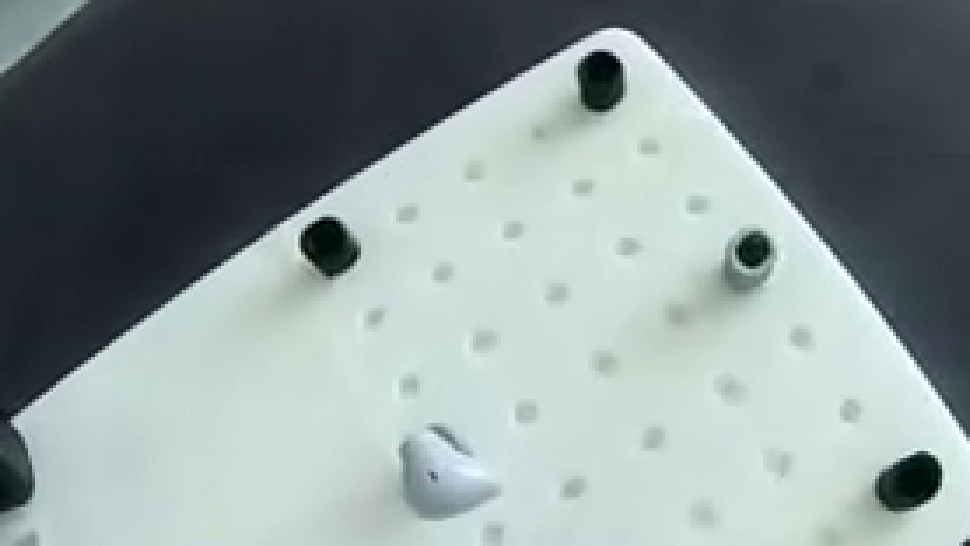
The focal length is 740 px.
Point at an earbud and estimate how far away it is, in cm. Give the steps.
Pixel: (446, 477)
Edges: (400, 439), (470, 508)
Size in the image = sqrt((470 - 400)^2 + (508 - 439)^2) = 98 px
Physical size: about 1.8 cm
Depth = focal length * physical size / size in the image = 740 * 1.8 / 98 = 13.6 cm
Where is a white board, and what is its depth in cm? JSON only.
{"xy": [646, 365], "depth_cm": 16.3}
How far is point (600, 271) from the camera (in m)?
0.17
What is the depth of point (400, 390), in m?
0.17
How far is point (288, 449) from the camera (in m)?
0.17
